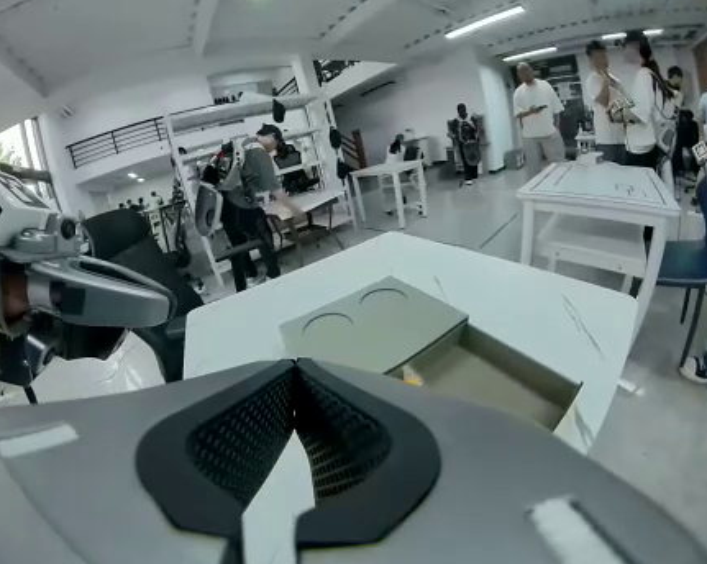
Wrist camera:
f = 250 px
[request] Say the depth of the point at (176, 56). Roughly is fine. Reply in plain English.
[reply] The point at (176, 56) sits 171cm from the camera.
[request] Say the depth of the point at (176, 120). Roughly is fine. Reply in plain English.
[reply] The point at (176, 120) sits 173cm from the camera.
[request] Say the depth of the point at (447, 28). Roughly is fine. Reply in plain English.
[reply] The point at (447, 28) sits 292cm from the camera.
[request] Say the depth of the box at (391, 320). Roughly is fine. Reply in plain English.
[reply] The box at (391, 320) sits 39cm from the camera.
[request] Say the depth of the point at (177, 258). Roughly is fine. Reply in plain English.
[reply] The point at (177, 258) sits 243cm from the camera.
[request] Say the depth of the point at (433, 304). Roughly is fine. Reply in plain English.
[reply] The point at (433, 304) sits 41cm from the camera.
